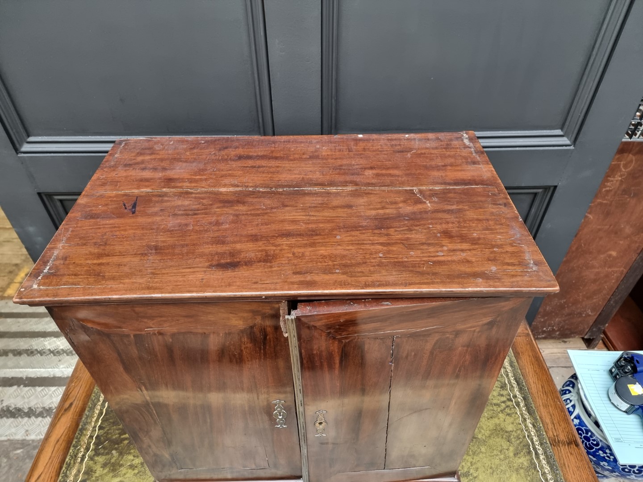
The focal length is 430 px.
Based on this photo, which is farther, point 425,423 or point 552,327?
point 552,327

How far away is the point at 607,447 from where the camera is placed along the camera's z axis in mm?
1140

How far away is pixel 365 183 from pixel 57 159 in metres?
0.80

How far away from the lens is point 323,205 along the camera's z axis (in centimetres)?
73

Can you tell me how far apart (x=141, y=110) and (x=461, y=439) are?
39.9 inches

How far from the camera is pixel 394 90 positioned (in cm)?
100

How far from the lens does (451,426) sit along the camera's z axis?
821 mm

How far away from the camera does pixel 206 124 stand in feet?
3.41

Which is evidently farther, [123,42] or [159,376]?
[123,42]

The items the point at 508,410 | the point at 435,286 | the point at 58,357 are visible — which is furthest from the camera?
the point at 58,357

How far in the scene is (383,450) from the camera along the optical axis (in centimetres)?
87

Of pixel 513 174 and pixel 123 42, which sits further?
pixel 513 174

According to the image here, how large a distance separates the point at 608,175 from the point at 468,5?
644 mm

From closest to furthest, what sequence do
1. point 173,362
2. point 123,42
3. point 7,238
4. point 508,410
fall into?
point 173,362 → point 123,42 → point 508,410 → point 7,238

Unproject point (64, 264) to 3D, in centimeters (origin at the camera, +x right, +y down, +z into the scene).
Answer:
(-38, 4, 63)

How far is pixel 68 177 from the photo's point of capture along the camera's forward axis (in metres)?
1.10

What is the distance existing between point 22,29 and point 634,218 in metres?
1.65

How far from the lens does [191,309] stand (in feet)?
2.04

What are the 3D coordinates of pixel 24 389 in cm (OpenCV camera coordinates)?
(-99, 50, 143)

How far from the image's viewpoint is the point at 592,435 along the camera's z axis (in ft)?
3.82

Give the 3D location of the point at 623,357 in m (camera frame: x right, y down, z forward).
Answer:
(0.82, 0.32, 1.17)

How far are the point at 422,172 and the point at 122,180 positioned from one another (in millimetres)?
551

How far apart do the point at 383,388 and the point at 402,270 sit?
0.79 ft
